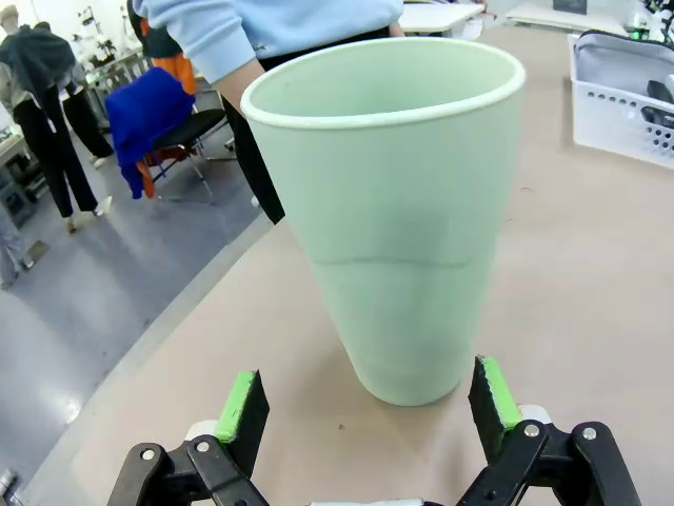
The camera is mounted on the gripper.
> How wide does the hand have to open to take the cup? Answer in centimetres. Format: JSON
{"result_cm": 7.1}
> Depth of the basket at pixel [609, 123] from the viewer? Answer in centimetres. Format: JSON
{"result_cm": 30.7}
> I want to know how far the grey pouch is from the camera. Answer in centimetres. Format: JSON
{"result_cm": 39.0}
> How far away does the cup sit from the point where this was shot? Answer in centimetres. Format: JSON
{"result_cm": 8.0}
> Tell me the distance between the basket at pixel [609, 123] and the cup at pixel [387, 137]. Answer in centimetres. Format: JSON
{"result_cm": 37.0}
